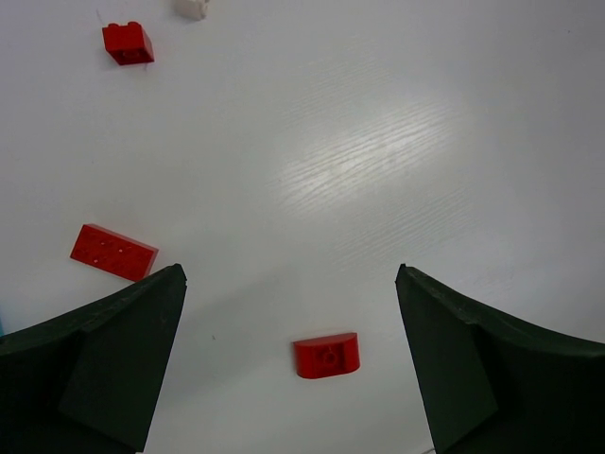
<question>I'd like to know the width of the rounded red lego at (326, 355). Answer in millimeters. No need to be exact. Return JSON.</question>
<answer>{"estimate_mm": 36}</answer>
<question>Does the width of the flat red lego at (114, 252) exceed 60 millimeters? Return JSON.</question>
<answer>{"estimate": false}</answer>
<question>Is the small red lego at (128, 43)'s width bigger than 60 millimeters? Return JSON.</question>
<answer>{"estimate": false}</answer>
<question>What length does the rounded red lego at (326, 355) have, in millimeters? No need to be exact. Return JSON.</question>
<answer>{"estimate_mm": 61}</answer>
